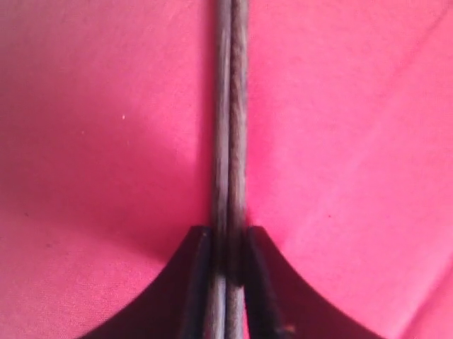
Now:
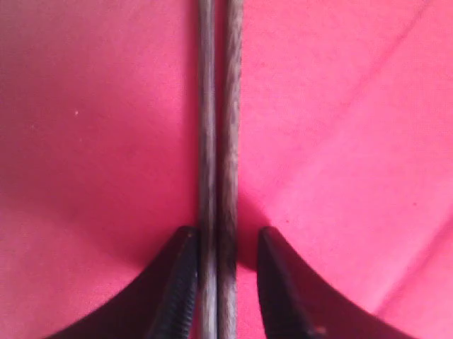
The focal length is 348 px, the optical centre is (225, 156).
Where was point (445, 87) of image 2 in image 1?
out of view
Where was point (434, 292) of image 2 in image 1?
out of view
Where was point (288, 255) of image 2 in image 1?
on the gripper
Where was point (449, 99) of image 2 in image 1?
out of view
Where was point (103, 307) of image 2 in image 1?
on the gripper
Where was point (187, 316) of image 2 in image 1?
on the gripper
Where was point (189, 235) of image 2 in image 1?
on the gripper
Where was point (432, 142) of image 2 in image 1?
out of view
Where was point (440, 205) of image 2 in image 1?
out of view
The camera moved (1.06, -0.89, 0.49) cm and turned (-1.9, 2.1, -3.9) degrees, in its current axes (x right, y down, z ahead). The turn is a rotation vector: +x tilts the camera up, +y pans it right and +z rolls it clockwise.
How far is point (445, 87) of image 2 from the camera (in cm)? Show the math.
In image 1: out of view, so can't triangulate
Estimated depth ≈ 11.5 cm
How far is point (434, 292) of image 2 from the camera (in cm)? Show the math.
In image 1: out of view, so can't triangulate
Estimated depth ≈ 12.6 cm
